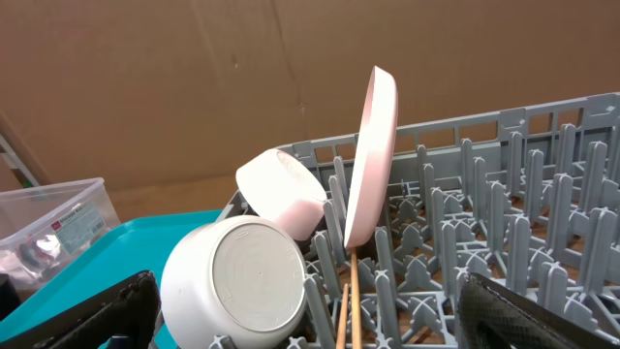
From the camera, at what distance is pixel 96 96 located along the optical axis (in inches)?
27.16

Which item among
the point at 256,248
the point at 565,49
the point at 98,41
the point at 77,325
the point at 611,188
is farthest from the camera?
the point at 98,41

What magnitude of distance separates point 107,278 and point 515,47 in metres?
0.701

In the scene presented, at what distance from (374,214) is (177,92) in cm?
53.3

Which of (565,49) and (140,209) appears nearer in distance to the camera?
(565,49)

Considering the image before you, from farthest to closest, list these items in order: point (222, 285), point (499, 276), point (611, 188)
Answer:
point (611, 188), point (499, 276), point (222, 285)

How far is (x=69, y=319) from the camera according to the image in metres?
0.064

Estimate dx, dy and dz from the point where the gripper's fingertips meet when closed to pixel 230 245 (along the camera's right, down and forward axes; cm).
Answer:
(-5.7, 1.9, 13.9)

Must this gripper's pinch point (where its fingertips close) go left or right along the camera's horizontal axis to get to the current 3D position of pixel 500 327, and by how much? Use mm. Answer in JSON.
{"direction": "right", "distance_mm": 47}

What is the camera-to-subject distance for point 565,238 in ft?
0.947

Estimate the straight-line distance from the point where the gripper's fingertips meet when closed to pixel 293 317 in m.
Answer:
0.162

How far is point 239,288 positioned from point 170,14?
21.33 inches

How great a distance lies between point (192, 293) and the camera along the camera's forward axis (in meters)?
0.210

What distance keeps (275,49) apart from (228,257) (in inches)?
16.99

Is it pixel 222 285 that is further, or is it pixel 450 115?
pixel 450 115

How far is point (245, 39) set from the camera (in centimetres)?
55.8

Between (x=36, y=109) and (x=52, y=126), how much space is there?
5.0cm

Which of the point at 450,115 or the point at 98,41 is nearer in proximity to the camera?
the point at 450,115

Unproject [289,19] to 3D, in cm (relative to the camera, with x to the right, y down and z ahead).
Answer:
(-3.1, -25.9, 53.0)

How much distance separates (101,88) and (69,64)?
0.264ft

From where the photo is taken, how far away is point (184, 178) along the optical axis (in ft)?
2.441

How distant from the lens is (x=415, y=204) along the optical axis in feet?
1.378

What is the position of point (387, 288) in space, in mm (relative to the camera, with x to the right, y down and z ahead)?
(57, 81, 220)

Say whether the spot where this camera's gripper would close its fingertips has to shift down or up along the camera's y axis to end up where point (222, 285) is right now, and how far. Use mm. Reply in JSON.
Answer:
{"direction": "down", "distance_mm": 43}

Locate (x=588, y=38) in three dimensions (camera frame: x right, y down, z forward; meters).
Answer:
(0.411, -0.197, 0.456)

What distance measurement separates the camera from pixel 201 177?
2.395 ft

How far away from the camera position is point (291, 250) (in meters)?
0.268
